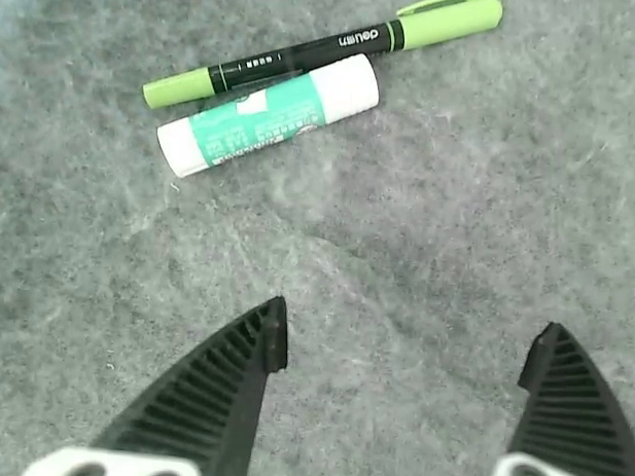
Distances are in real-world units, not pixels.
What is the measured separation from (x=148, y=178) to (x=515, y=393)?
0.176m

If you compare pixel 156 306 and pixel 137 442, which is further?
pixel 156 306

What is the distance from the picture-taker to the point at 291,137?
189 mm

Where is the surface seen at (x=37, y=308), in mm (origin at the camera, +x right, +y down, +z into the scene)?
(-112, 28, 186)

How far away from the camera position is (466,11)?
184 millimetres

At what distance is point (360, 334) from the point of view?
0.195 m

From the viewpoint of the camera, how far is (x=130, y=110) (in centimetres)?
18.5

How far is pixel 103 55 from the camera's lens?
0.183 m

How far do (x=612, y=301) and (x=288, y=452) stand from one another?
0.151 metres

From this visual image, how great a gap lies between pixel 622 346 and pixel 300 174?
6.16 inches

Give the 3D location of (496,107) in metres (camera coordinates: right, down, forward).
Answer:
(0.074, -0.054, 0.195)

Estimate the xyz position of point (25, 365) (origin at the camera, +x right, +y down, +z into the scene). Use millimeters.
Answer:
(-117, 51, 187)

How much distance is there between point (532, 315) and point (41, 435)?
0.209 m

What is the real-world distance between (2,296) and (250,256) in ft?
0.326

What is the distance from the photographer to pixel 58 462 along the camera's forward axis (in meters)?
0.072

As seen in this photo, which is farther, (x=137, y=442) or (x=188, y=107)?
(x=188, y=107)

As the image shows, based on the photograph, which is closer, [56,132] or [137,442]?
[137,442]

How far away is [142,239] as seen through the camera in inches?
7.38

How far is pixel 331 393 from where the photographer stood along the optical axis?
19.5 cm

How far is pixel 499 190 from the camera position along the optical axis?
19.6 cm

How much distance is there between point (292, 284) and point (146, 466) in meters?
0.121
